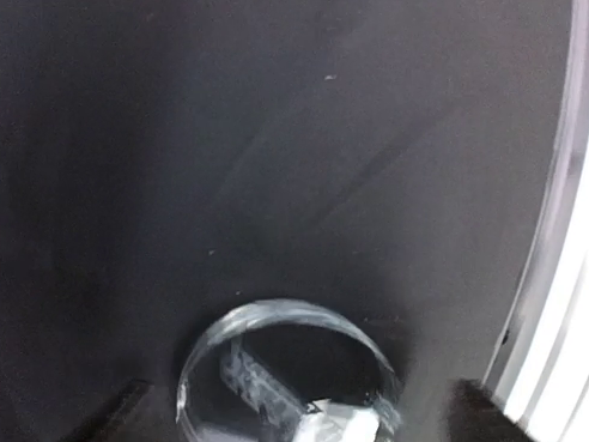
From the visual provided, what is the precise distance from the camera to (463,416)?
0.289 feet

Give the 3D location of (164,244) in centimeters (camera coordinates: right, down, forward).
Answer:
(-3.6, 0.7, 10.8)

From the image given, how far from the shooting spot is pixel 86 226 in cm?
10.5

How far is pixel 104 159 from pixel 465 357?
0.126 meters

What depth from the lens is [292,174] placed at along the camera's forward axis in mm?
109

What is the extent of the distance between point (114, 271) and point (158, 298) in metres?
0.015

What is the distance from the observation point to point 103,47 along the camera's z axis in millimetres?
99

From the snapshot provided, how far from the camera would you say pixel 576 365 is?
0.127 meters

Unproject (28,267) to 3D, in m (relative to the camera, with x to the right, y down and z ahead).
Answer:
(-0.080, 0.015, 0.104)

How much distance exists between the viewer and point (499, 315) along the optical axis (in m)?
0.121

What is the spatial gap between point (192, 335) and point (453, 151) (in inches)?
3.66

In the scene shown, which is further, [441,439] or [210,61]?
[441,439]

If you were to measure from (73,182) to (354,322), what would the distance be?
90mm

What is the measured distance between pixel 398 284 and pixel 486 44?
0.262 ft

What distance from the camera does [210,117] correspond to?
10.5cm

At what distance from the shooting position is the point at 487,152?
0.114 m

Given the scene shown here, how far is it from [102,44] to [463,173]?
0.368 feet

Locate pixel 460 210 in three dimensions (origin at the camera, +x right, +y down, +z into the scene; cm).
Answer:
(5.0, -0.3, 11.6)

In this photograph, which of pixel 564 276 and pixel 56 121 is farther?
pixel 564 276

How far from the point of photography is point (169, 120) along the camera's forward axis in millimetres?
104
